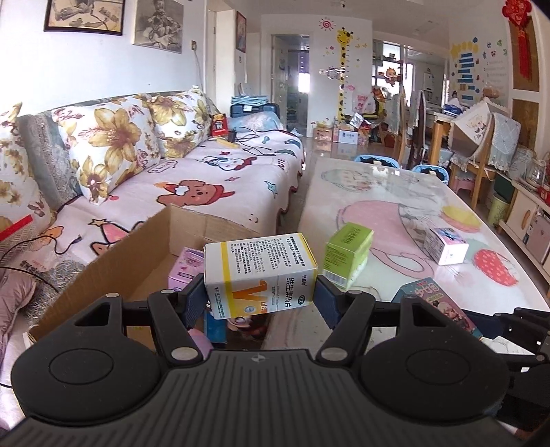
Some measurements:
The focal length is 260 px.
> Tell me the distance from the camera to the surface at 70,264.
That's 17.2 inches.
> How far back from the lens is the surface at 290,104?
About 184.9 inches.
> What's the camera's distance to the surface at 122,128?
Depth: 30.8 inches.
